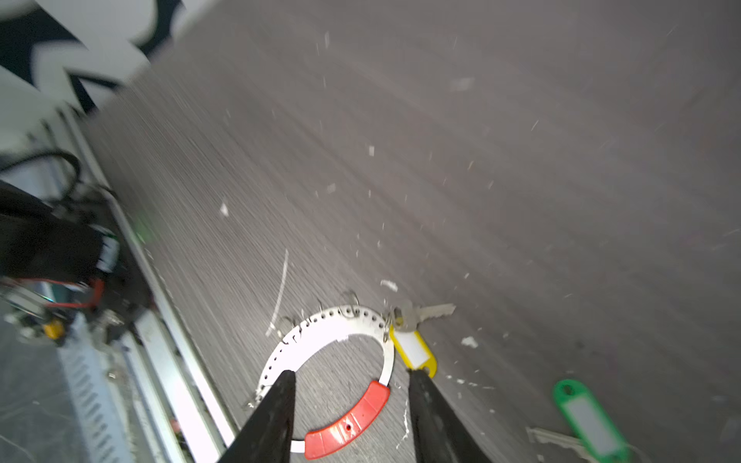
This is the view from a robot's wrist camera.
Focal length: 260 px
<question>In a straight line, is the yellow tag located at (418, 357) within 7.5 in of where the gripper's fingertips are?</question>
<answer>Yep</answer>
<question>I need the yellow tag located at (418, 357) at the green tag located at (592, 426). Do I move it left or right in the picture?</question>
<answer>Right</answer>
